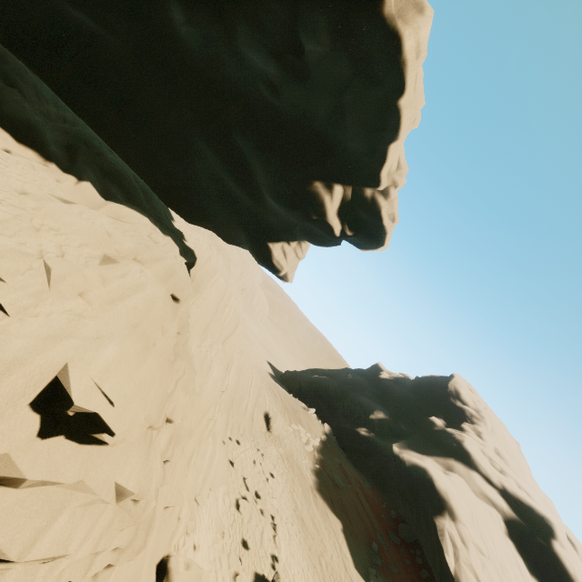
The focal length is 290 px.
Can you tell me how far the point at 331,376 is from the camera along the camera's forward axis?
51500 millimetres

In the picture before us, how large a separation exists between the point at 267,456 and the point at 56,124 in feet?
71.1

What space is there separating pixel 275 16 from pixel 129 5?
3771 mm

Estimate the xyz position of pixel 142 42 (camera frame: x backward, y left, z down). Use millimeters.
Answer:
(-7527, 3846, -6434)

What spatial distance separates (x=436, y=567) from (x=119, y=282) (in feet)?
87.0

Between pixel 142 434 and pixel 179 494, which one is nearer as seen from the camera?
pixel 142 434

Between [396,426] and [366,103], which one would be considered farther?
[396,426]

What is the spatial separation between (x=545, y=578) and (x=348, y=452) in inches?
677

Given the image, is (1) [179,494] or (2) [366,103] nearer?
(2) [366,103]

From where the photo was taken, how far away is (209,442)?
570 inches

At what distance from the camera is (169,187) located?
38.4 ft

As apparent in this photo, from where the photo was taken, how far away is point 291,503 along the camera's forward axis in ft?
61.6

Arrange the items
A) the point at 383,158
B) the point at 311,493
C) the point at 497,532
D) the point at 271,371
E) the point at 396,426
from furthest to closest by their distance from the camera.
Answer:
the point at 271,371 > the point at 396,426 > the point at 497,532 > the point at 311,493 > the point at 383,158

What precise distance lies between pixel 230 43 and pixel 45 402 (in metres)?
8.52

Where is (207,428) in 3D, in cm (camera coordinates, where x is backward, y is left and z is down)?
(-1409, 403, 667)

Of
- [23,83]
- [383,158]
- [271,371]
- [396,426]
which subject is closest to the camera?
[383,158]

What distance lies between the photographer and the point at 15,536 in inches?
157

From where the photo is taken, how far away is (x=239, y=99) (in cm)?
835

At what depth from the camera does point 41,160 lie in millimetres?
8156

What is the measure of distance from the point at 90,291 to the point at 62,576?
4818 millimetres

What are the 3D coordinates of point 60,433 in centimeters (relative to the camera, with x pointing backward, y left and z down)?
(-464, 367, 227)

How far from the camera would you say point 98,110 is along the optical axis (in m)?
9.10

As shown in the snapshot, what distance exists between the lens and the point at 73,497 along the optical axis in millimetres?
4602
